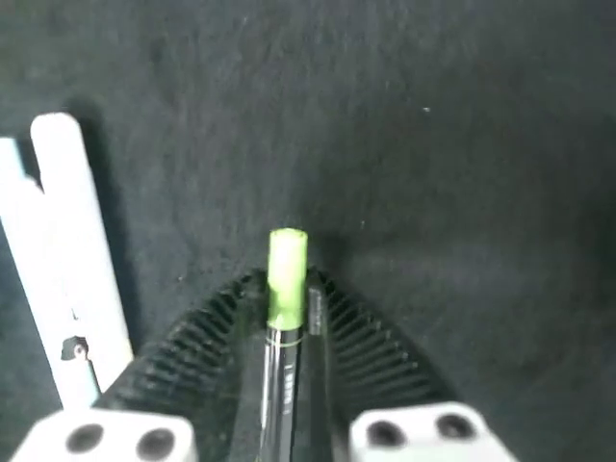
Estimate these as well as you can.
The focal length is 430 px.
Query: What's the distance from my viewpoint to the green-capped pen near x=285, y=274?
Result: Roughly 4.8 inches
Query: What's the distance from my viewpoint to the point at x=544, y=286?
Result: Roughly 5.7 inches
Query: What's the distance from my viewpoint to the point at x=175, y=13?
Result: Roughly 4.6 inches
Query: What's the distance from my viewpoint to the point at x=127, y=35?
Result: Roughly 4.7 inches
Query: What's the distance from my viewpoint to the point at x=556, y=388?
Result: Roughly 6.2 inches
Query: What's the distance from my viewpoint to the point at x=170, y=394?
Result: Roughly 3.3 inches
